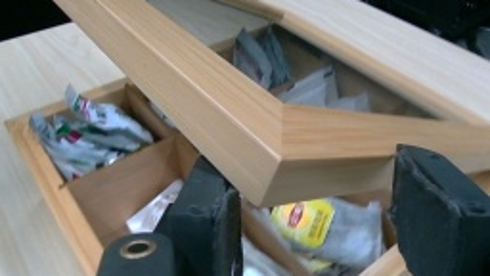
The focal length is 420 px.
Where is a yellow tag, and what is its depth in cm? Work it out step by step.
Position in the image: (303, 219)
Edge pixels: (276, 224), (330, 224)
Size in pixels = 330 − 276 = 54 px
Physical size ≈ 3.0 cm
Depth = focal length × physical size ÷ size in pixels = 420 × 3.0 ÷ 54 = 23.3 cm
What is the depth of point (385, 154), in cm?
10.0
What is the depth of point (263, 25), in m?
0.360
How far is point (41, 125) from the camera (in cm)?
26.1
